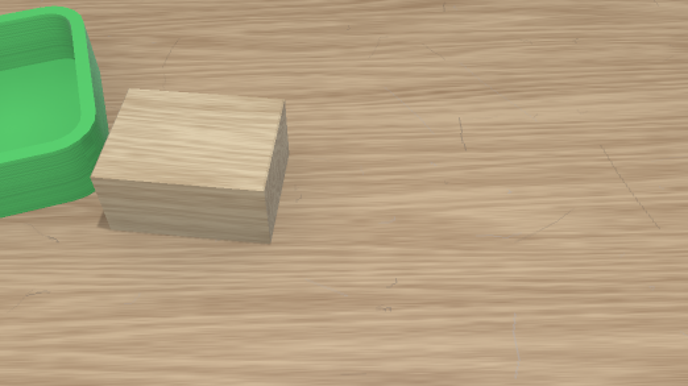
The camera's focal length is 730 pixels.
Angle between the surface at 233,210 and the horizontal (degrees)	90
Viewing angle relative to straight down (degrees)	40
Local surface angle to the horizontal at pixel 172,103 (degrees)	0
